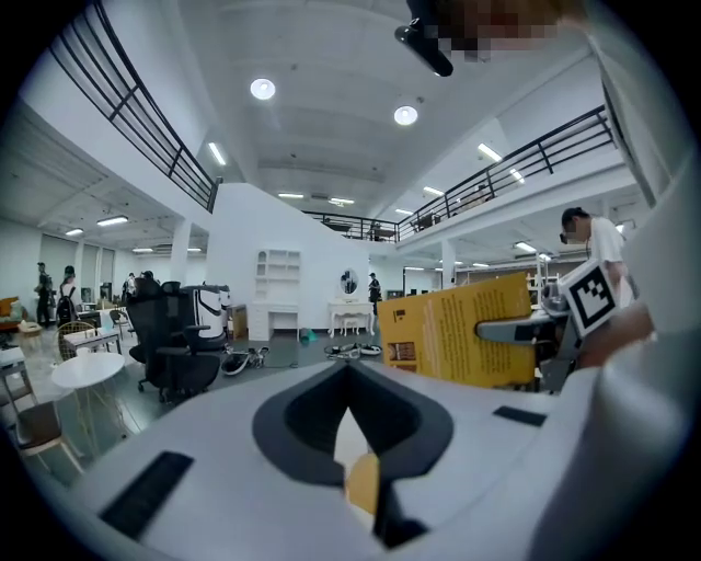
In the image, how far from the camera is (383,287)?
678.8 cm

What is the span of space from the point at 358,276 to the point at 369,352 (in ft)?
6.391

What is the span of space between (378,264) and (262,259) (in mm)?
4660

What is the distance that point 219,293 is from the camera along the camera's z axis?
7.822 feet

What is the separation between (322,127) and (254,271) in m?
4.622

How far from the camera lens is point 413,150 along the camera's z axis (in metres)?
4.405

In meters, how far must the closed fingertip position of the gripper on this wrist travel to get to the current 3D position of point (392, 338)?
0.180

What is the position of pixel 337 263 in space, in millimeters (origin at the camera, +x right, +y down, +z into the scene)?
(-262, -383, 3804)

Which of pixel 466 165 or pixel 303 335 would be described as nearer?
pixel 303 335

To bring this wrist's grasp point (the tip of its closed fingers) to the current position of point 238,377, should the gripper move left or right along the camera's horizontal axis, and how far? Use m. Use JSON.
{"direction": "left", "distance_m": 1.288}

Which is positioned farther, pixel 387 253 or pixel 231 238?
pixel 387 253

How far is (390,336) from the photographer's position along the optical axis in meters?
0.272

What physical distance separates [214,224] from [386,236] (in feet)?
17.857

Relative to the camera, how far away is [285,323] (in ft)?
11.504

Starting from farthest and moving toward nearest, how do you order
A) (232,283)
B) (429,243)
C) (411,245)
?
(411,245)
(429,243)
(232,283)

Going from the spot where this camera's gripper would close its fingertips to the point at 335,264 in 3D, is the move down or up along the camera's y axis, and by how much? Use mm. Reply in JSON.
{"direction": "up", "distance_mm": 409}

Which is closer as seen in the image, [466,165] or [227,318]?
[227,318]

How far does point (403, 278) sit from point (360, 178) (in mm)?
4761

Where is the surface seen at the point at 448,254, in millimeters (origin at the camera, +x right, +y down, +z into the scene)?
(2366, -602, 3568)

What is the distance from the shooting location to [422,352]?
234 millimetres

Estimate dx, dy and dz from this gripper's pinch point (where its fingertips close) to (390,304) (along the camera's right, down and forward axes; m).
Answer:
(0.063, -0.012, 0.169)

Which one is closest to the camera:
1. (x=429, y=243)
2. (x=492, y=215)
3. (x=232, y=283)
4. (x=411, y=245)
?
(x=492, y=215)

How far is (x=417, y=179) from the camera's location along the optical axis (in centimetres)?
482.7

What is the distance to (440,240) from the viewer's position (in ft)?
12.475

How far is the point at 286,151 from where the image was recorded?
4.798 m

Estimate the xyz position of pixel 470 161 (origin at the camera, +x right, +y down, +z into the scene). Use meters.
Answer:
(4.156, -4.067, 4.177)

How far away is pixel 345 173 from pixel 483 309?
24.262 ft
